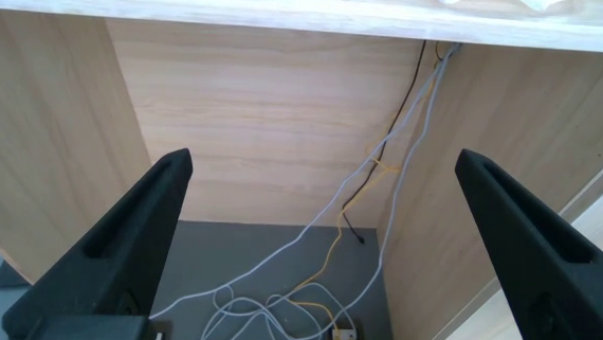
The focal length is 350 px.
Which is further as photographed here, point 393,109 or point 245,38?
point 393,109

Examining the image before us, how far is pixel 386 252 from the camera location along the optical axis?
1.123 meters

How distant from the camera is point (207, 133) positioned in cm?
96.2

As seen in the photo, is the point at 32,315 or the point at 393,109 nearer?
the point at 32,315

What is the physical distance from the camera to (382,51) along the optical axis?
79.4 cm

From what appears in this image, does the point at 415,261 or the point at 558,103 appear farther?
the point at 415,261

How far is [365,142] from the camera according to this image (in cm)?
97.7

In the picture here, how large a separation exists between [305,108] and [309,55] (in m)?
0.142

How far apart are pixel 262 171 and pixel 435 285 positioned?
0.553 metres

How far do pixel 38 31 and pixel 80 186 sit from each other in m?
0.278

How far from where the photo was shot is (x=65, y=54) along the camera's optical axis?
2.075ft

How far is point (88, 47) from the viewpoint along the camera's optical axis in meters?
0.701

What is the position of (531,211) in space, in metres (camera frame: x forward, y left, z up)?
(0.102, -0.066, -0.012)

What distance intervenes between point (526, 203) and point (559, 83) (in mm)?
478

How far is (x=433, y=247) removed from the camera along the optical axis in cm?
80.7

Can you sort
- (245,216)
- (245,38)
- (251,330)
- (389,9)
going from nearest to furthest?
(389,9)
(245,38)
(251,330)
(245,216)

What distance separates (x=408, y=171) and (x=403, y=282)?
302 mm

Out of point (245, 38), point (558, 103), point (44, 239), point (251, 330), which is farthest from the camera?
point (251, 330)

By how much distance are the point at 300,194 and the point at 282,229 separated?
0.169 m

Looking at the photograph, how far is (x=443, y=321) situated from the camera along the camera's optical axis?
2.440 feet

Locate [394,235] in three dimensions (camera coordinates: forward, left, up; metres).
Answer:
(1.063, -0.277, -0.198)

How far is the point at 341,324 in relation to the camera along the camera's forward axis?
40.65 inches

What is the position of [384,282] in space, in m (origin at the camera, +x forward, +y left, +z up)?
(1.119, -0.262, -0.354)
